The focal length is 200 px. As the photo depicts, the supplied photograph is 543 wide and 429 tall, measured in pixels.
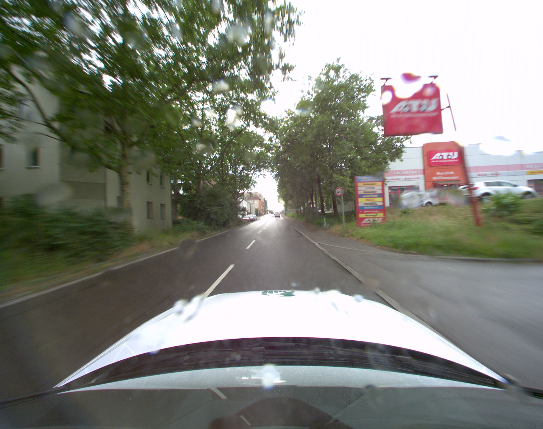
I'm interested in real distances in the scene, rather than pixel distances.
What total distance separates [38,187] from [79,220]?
10.4 meters

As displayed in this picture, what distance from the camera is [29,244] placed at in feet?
16.6

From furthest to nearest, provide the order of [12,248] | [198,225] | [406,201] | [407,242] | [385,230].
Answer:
[406,201] > [198,225] > [385,230] > [407,242] > [12,248]

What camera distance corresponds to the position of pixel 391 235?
921 cm

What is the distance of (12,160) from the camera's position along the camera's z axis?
12.4 meters

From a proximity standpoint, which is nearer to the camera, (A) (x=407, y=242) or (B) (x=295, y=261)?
(B) (x=295, y=261)

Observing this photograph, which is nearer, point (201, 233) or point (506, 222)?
point (506, 222)

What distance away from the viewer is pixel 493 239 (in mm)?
6358

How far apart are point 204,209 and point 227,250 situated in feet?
28.5

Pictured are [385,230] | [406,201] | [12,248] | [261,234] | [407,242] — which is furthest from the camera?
[406,201]

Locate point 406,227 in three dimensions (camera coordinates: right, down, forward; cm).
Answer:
(663, 69, 1025)

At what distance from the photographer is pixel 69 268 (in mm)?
5183

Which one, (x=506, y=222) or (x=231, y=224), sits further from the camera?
(x=231, y=224)

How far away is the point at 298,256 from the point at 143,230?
6.82 metres

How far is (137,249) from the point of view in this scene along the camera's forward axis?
7811mm

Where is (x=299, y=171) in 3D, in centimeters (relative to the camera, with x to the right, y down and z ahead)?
(253, -435, 2146)

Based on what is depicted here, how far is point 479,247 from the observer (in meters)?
6.24

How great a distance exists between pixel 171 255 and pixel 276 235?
8013 millimetres

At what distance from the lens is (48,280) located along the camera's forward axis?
4599 millimetres

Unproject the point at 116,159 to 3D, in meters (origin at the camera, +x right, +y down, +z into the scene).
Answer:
(-5.93, -1.98, 7.59)

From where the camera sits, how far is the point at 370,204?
13.8 m

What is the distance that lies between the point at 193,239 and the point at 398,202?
2111cm

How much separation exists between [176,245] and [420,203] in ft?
69.2
